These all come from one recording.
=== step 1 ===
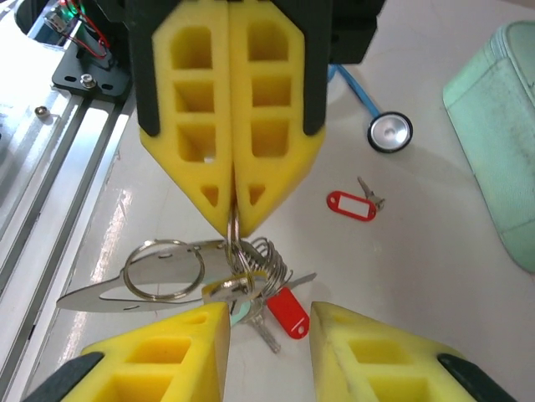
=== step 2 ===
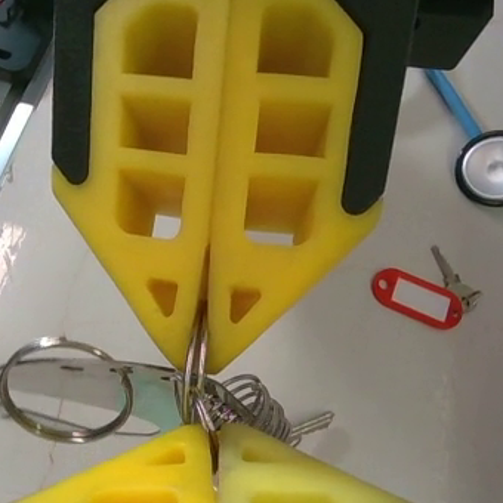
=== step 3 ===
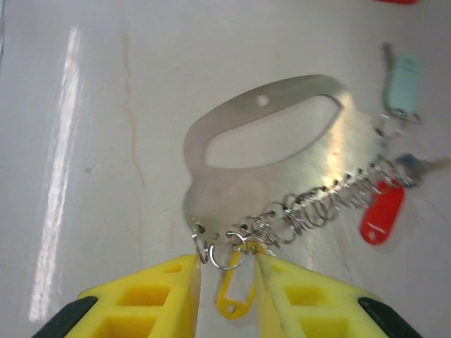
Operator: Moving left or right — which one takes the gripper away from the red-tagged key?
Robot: left
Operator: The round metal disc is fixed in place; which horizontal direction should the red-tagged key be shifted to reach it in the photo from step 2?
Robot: right
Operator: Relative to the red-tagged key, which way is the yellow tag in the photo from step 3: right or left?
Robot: left
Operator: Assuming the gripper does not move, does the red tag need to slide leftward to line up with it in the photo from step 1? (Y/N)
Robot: Y
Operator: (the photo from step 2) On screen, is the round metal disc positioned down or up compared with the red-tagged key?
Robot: up
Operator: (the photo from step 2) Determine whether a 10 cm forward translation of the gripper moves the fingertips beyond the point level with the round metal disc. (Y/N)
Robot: N
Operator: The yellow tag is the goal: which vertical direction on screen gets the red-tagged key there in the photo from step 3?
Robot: down
